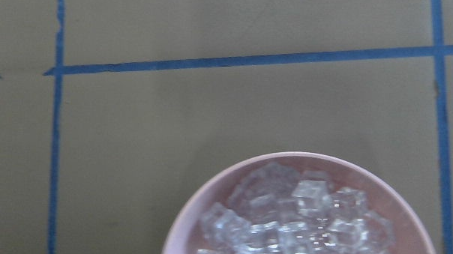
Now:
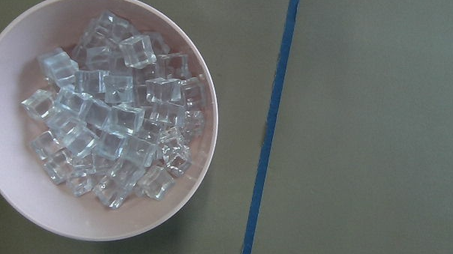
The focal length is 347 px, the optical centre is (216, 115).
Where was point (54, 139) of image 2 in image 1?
out of view
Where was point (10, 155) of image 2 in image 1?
out of view
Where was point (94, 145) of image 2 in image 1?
out of view
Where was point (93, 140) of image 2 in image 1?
out of view
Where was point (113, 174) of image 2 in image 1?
out of view
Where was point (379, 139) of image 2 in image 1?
out of view
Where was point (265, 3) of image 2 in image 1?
[410, 110]
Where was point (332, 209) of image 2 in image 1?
out of view
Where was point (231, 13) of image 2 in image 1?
[375, 127]
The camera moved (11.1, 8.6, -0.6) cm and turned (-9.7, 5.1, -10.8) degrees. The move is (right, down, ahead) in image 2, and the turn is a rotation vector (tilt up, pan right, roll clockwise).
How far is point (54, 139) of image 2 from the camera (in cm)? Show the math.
Same point in image 1: out of view, so can't triangulate
Depth ≈ 33.6 cm
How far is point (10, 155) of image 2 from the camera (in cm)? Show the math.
Same point in image 1: out of view, so can't triangulate
Depth ≈ 30.9 cm
